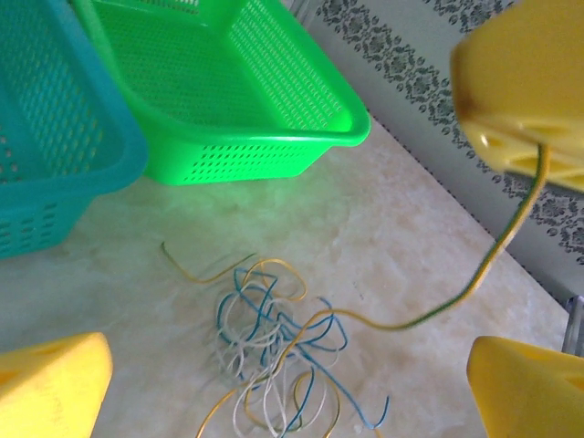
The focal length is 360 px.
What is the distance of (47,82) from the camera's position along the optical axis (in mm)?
256

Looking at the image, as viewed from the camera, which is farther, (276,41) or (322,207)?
(276,41)

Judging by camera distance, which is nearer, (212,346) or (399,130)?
(212,346)

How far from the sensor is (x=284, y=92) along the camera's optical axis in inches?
18.17

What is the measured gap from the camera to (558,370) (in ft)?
0.236

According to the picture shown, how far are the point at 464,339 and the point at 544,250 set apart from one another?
1.046 ft

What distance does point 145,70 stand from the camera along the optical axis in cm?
41.0

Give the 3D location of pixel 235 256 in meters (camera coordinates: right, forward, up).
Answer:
(-0.044, 0.318, -0.031)

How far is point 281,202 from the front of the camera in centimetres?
38.9

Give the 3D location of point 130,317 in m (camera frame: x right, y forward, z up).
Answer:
(-0.108, 0.247, -0.066)

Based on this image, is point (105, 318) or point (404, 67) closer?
point (105, 318)

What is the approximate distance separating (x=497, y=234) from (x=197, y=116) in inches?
21.39

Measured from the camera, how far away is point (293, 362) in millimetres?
281

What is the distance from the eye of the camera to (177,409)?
226 mm

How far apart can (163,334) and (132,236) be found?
0.275ft

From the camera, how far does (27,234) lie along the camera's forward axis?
0.686 ft

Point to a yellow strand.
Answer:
[474,283]
